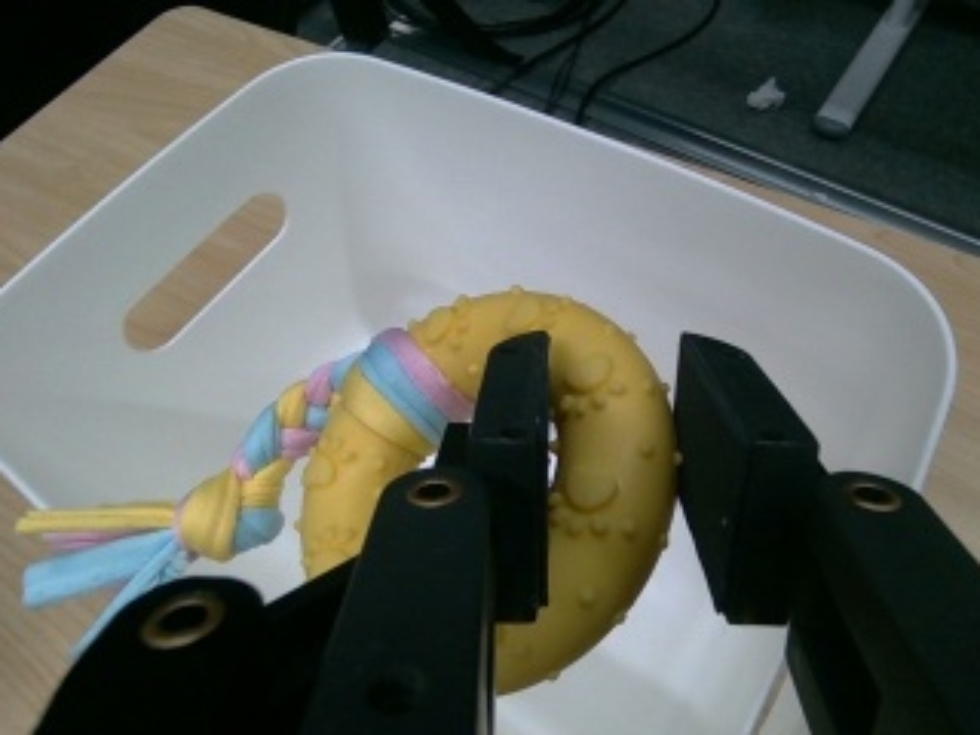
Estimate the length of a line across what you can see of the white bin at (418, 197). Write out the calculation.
Real size ≈ 26.9 cm
Opposite edges: (7, 286), (895, 264)
Size in the image = √((895 − 7)² + (286 − 264)²) = 888 px
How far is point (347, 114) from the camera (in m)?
0.273
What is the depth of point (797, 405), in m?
0.261
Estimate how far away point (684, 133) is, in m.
1.258
